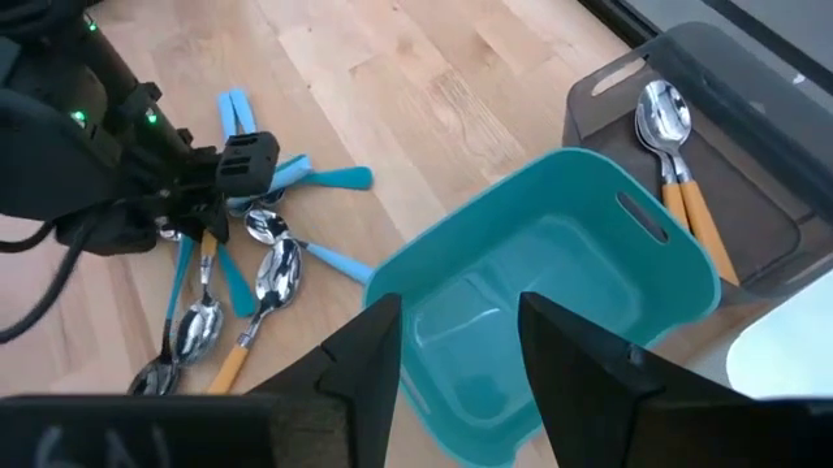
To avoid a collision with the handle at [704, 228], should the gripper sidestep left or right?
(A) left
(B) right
A
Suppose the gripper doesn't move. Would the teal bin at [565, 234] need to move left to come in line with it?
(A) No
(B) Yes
B
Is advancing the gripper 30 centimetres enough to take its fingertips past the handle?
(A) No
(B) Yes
B
